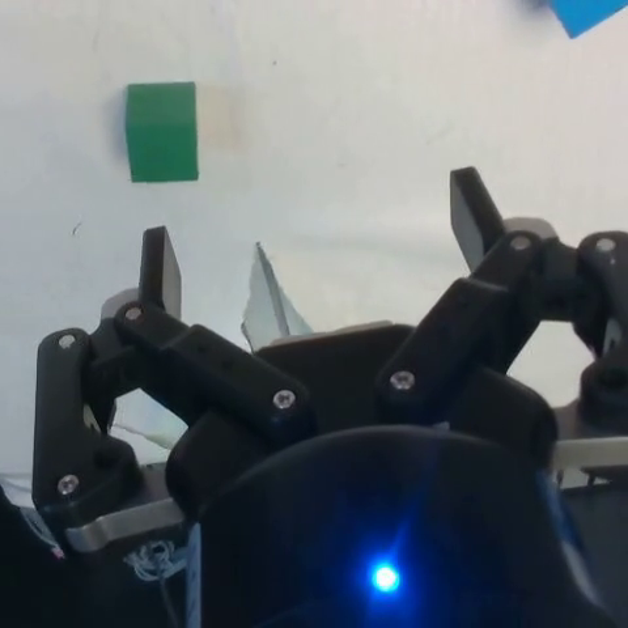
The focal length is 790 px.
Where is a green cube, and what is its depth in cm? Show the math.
Pixel: (164, 130)
Opposite edges: (159, 82), (163, 182)
Size in pixels = √((163 − 159)² + (182 − 82)²) = 100 px
Physical size ≈ 6.9 cm
Depth = focal length × physical size ÷ size in pixels = 790 × 6.9 ÷ 100 = 54.5 cm
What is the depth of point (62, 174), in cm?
62.7
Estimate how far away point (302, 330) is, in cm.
76.0
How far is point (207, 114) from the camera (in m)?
0.590
